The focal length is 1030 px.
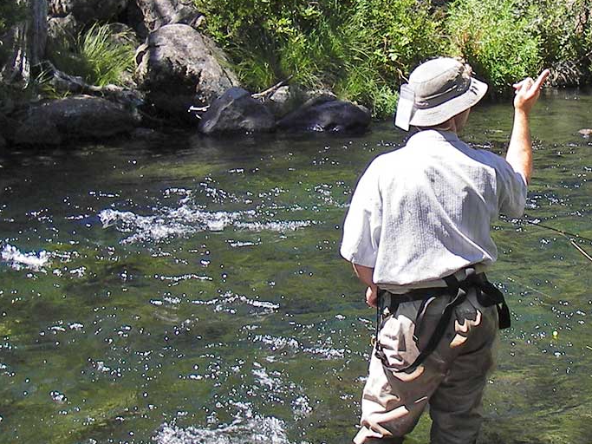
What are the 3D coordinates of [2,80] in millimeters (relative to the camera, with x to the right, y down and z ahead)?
(-4173, -2021, 15037)

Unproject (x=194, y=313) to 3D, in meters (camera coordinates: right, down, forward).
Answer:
(-0.73, 0.66, 7.53)

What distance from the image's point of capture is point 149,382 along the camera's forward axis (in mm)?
6265

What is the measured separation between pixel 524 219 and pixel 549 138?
15.8 ft

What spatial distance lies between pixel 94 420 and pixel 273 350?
1394mm

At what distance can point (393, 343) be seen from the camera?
14.2 feet

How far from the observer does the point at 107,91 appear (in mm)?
16141

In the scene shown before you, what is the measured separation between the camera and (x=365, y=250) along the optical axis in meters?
4.35

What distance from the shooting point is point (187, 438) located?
5.44 m

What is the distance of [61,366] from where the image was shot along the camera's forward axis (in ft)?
21.5

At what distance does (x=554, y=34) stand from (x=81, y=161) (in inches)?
419

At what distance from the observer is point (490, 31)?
19272mm

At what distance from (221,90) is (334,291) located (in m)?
9.17

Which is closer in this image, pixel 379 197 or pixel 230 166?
pixel 379 197

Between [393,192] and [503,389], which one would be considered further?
[503,389]

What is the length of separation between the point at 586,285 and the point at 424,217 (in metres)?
4.10

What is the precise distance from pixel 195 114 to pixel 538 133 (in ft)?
17.8

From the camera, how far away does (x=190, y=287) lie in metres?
8.14

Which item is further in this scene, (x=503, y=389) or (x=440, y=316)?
(x=503, y=389)

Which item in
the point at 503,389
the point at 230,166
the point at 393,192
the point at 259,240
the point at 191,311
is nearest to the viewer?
the point at 393,192

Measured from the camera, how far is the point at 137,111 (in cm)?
1608

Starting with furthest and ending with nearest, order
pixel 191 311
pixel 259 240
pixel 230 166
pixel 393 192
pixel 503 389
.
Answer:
pixel 230 166, pixel 259 240, pixel 191 311, pixel 503 389, pixel 393 192

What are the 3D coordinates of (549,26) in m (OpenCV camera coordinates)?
(5.02, -3.87, 20.03)
